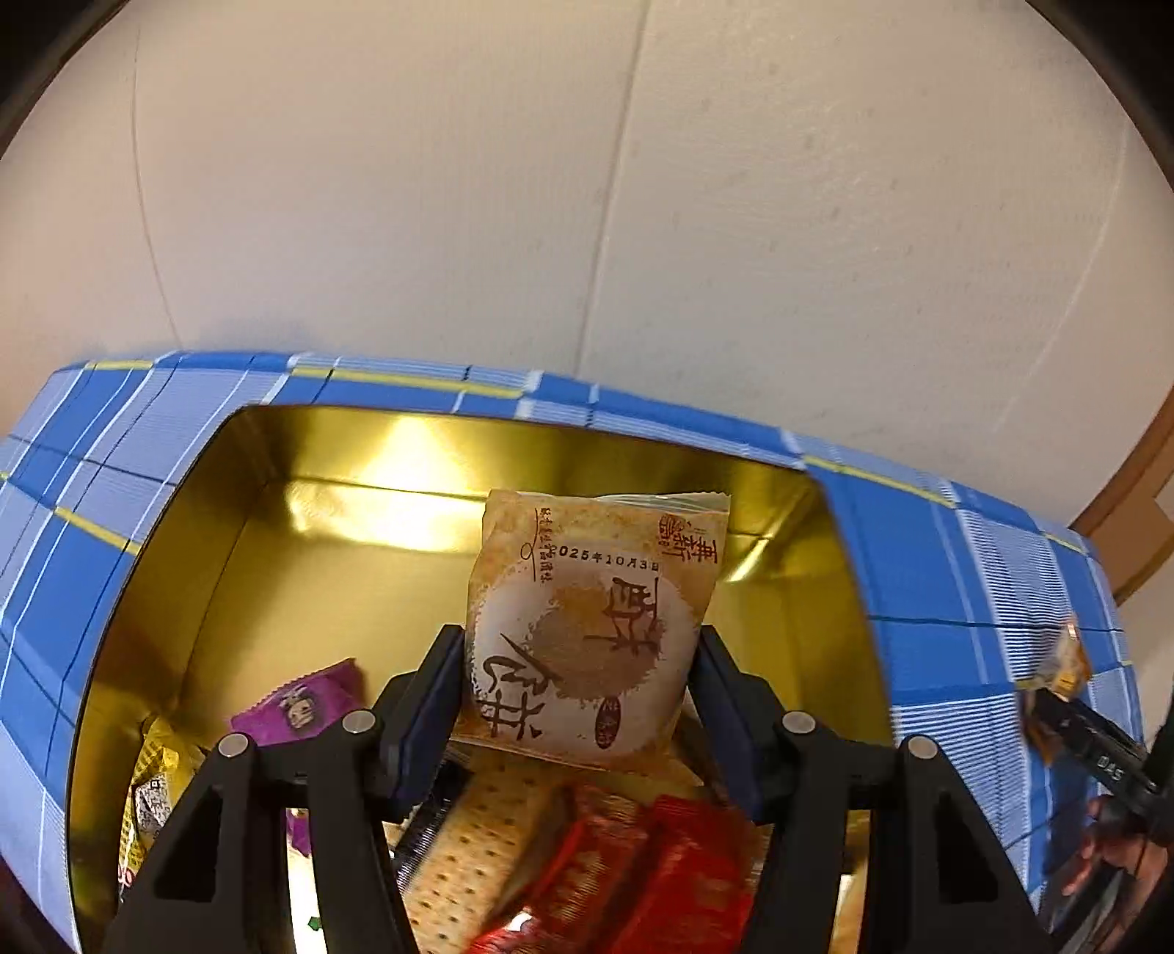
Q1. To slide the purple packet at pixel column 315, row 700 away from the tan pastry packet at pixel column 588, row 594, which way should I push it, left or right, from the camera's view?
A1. left

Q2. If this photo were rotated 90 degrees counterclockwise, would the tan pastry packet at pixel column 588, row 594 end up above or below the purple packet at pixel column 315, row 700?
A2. above

